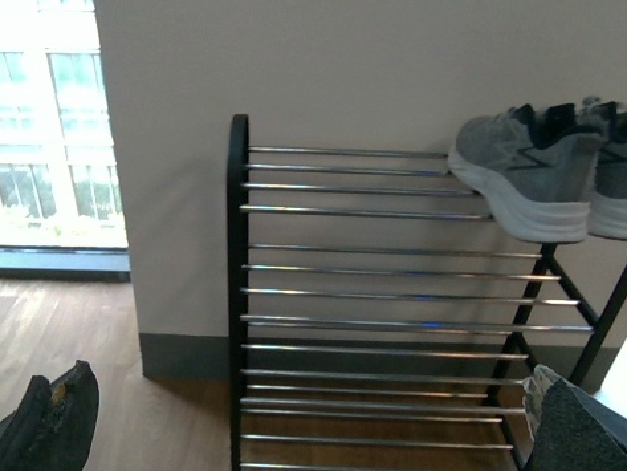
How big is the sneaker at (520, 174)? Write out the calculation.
Actual size: about 12.3 cm
Endpoints: (510, 233), (532, 109)
Apparent size = sqrt((532 - 510)^2 + (233 - 109)^2) = 126 px
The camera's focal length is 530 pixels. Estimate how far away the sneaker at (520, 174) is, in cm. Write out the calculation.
Distance = focal length * actual size / apparent size = 530 * 12.3 / 126 = 51.7 cm
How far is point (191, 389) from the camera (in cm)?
90.8
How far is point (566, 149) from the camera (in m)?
0.457
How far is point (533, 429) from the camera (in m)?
0.095
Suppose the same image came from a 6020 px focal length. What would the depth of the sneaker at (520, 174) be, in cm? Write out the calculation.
Distance = focal length * actual size / apparent size = 6020 * 12.3 / 126 = 587.7 cm
